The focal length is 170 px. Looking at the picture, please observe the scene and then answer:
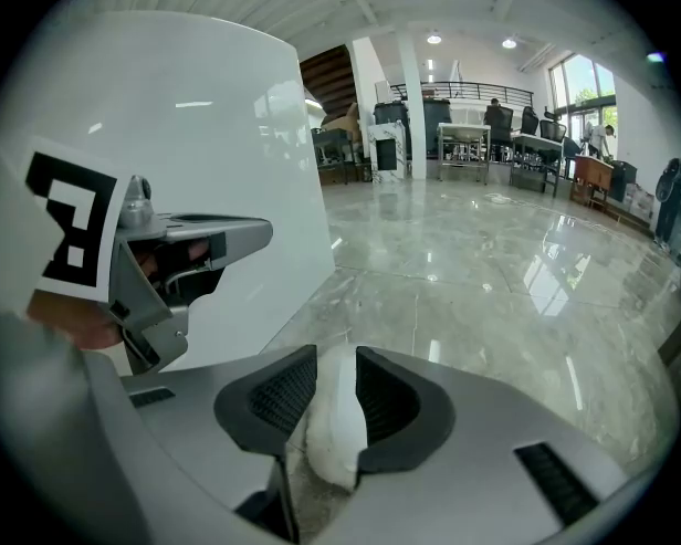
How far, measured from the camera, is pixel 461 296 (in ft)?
1.07

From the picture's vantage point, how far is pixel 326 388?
8.79 inches

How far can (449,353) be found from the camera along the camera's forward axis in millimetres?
235

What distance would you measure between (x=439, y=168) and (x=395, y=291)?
2.55 meters

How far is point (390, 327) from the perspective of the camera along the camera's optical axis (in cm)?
29.9

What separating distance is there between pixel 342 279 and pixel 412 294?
181 millimetres

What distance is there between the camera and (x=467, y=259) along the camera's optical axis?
1.429ft

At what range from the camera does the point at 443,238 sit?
55.7cm

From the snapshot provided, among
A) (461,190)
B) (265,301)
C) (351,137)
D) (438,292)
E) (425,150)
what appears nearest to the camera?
(265,301)

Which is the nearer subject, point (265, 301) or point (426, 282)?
point (265, 301)

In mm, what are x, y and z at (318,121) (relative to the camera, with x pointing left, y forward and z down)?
(763, 4772, -5557)

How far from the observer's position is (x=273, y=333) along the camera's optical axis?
1.007 feet

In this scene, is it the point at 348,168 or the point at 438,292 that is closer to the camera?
the point at 438,292

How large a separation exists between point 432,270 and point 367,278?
17.9 centimetres

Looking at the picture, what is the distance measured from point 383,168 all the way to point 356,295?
90.81 inches

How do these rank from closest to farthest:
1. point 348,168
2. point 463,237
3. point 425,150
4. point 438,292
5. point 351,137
point 438,292
point 463,237
point 425,150
point 351,137
point 348,168

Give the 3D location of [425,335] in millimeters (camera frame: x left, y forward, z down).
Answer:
(-150, 272, 113)

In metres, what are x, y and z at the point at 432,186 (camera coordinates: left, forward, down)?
(-1.023, 1.578, -0.938)

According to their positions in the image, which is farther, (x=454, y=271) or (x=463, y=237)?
(x=463, y=237)

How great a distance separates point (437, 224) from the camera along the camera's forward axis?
668 mm

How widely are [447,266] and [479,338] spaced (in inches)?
9.04

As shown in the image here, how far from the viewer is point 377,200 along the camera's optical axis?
1185 mm

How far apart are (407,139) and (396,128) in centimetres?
78.3
